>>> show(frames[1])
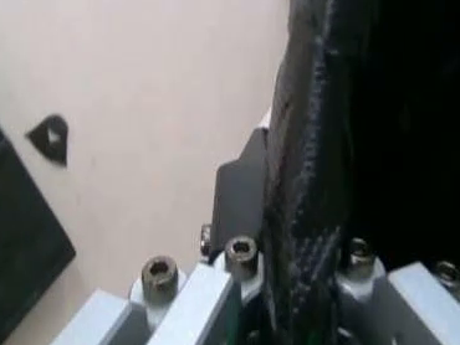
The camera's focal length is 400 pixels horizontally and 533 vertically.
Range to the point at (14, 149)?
41.5 cm
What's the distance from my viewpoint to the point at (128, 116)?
57.0 cm
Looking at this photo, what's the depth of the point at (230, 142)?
75.1 cm
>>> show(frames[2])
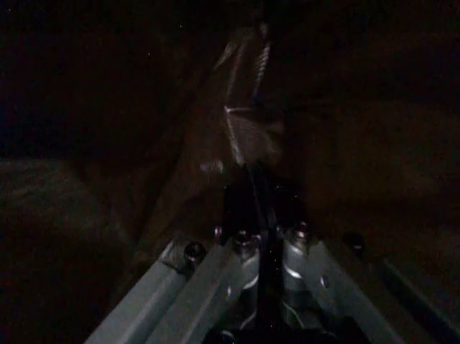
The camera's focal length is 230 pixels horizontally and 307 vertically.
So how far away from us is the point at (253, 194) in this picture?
11.9 cm
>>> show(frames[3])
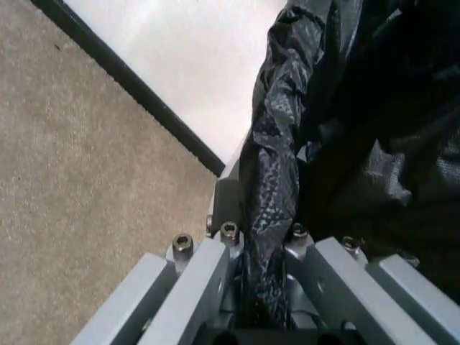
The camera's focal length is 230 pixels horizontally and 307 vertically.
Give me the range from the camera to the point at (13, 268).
35.4 cm
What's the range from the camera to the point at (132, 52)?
46.2 cm
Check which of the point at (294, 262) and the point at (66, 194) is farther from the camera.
The point at (66, 194)
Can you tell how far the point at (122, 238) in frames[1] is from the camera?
53.9 cm
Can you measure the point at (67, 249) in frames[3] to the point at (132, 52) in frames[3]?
30.1 cm
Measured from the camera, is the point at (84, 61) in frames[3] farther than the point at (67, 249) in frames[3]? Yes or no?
Yes
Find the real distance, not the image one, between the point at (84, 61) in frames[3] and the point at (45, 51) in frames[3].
6.4 cm
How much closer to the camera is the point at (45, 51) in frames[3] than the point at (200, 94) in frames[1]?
27.6 cm
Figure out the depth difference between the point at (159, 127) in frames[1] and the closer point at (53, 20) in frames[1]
12.0 cm
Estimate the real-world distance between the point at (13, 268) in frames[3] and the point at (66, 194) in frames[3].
10.7 cm
